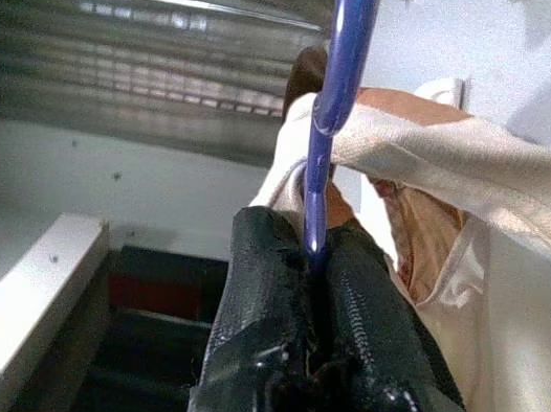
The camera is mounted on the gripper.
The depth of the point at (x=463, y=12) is 33 centimetres.
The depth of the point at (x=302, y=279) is 7 centimetres.
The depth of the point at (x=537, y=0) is 23 centimetres.
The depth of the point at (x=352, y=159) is 10 centimetres.
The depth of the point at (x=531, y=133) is 22 centimetres.
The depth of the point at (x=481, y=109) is 27 centimetres.
